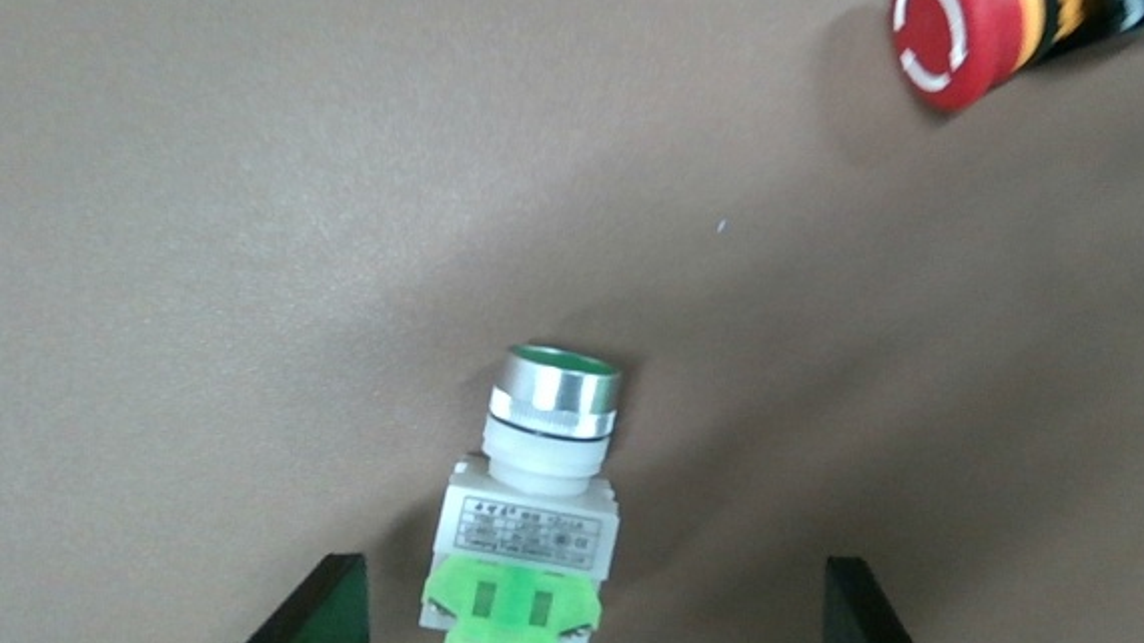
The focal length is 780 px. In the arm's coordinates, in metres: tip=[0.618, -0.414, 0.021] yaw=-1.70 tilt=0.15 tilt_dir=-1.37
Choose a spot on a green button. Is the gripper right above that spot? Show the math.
Green button: pixel (527, 523)
Spot straight below the gripper: (598, 574)
Offset right in the picture ~ -0.015 m
Offset up in the picture ~ 0.012 m
Picture right, in the arm's axes = (cos(yaw), sin(yaw)) = (cos(-1.70), sin(-1.70)) = (-0.129, -0.992)
Picture up, in the arm's axes = (-sin(yaw), cos(yaw)) = (0.992, -0.129)
Move = offset right * picture right + offset up * picture up = -0.015 * (-0.129, -0.992) + 0.012 * (0.992, -0.129) = (0.014, 0.013) m
New position = tip + move = (0.618, -0.414) + (0.014, 0.013) = (0.632, -0.401) m
Length of the move = sqrt(0.014**2 + 0.013**2) = 0.019 m
Lined up (within 0.02 m)? 0.019 < 0.02, so yes
